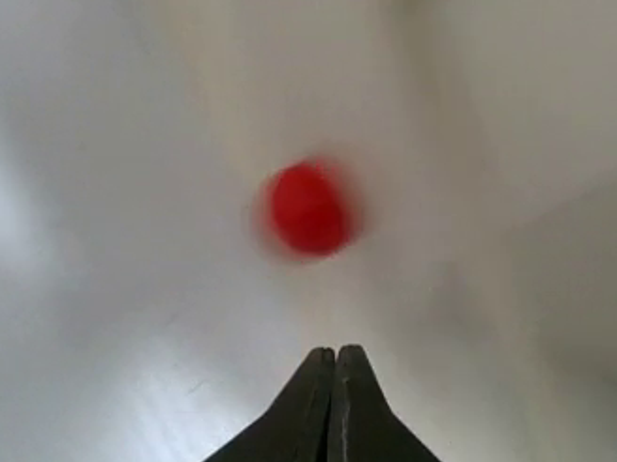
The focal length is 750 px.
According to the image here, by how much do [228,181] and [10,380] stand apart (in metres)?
0.06

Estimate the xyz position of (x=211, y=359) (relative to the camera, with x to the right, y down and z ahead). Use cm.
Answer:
(-2.3, 3.1, 17.7)

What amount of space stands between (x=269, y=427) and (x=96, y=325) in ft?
0.25

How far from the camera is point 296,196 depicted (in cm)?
13.8

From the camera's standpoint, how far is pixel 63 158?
156mm

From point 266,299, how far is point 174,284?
0.077 feet

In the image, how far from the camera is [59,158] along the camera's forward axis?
156mm

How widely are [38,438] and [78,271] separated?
36 mm

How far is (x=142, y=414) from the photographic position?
0.17 meters

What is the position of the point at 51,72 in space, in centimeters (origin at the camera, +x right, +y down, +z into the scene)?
(-5.1, -3.1, 15.3)

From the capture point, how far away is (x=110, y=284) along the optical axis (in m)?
0.16

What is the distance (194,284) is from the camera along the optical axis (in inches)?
6.80

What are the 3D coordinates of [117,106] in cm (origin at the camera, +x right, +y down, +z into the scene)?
(-4.0, -2.6, 16.0)

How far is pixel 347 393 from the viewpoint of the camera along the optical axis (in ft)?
0.37

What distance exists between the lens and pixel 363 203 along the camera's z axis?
0.443 ft

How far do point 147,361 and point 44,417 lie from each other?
0.02m

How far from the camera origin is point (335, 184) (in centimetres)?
13.8

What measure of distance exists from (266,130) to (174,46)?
0.104 feet
